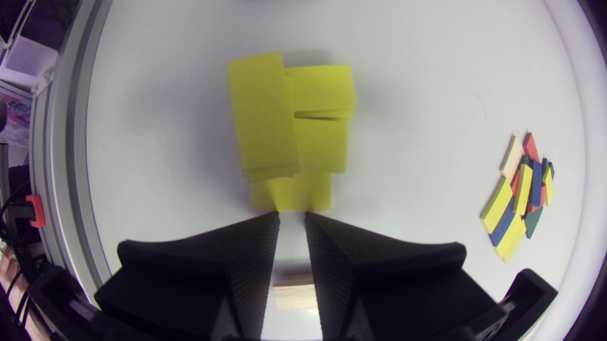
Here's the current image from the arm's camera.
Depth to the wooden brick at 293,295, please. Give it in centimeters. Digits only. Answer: 10.2
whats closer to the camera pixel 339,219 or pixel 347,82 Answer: pixel 347,82
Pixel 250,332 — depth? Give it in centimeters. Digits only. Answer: 6.8
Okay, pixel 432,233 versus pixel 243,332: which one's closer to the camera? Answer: pixel 243,332
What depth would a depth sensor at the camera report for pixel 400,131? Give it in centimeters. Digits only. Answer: 11.4
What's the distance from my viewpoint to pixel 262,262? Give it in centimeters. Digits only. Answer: 9.2
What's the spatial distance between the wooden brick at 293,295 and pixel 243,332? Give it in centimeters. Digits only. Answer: 4.9
